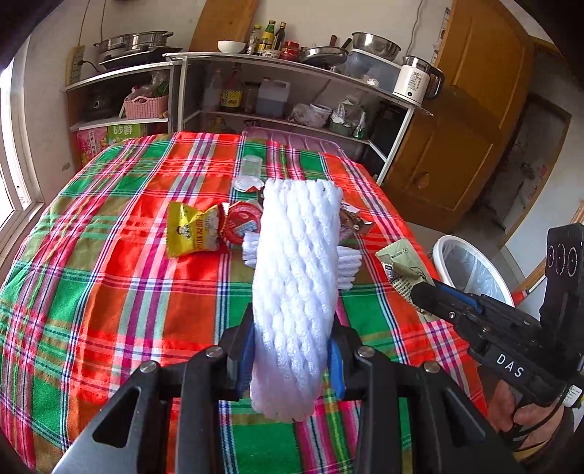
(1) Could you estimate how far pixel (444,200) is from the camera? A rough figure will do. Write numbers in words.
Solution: one hundred twenty-four centimetres
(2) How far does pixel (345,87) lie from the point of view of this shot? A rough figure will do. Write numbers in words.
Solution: one hundred three centimetres
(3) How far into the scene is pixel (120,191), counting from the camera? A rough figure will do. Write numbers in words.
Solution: twenty-four centimetres
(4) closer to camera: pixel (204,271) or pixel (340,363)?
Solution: pixel (340,363)
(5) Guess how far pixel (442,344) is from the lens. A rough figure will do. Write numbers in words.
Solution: nineteen centimetres
